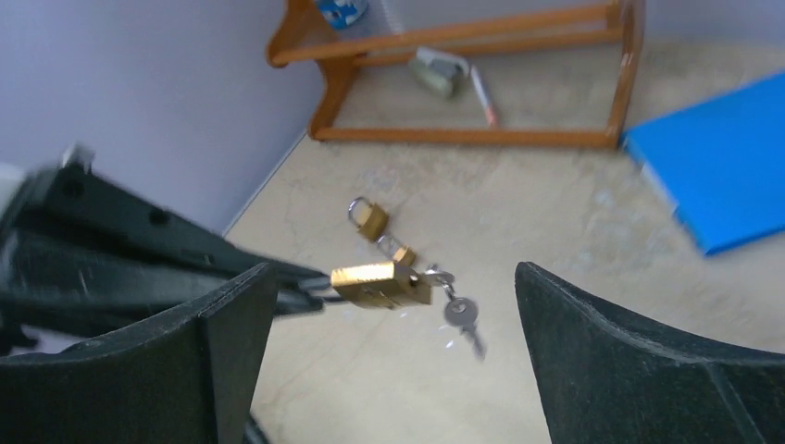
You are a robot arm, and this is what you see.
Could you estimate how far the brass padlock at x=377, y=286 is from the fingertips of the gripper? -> It's 0.8 inches.
